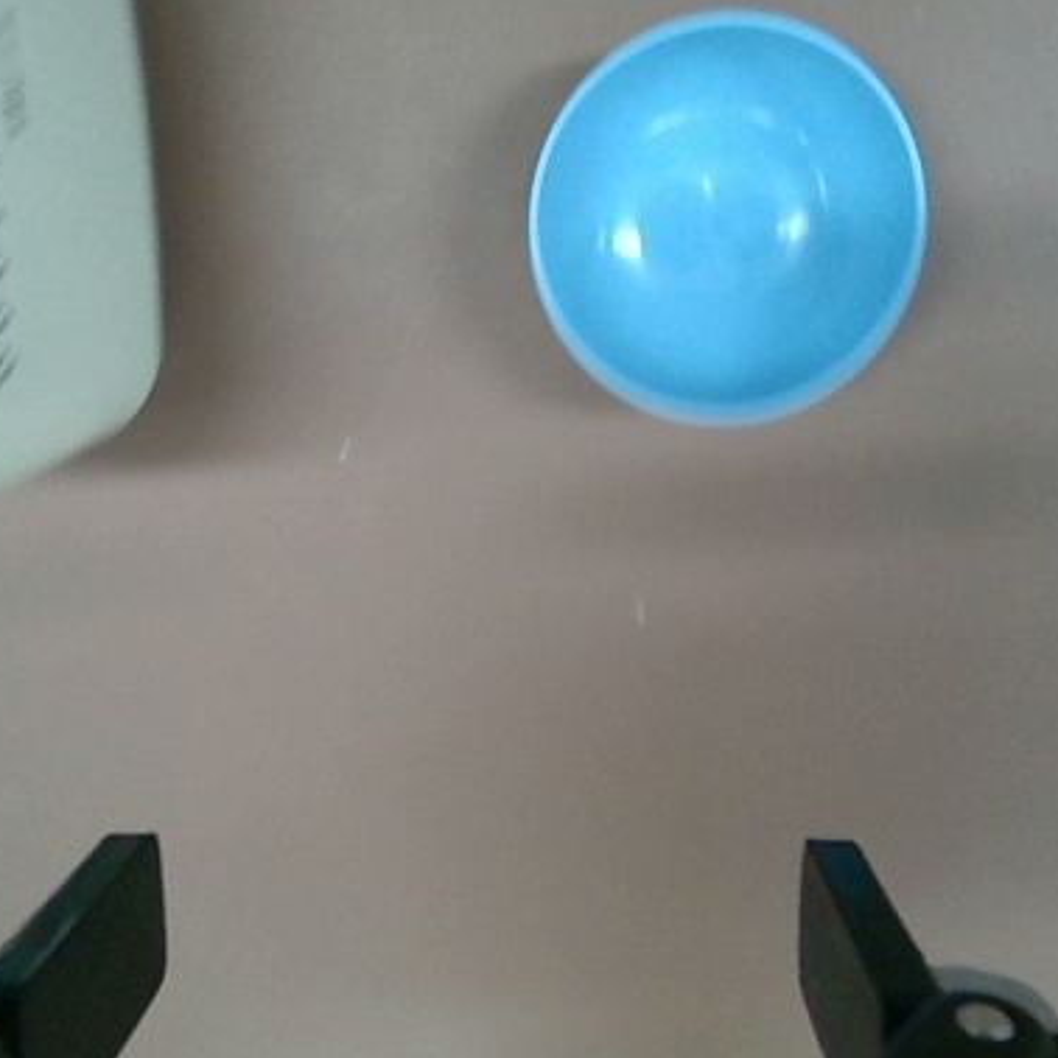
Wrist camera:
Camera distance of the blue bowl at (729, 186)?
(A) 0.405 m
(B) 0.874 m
A
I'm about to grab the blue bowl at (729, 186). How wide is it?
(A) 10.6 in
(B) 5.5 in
B
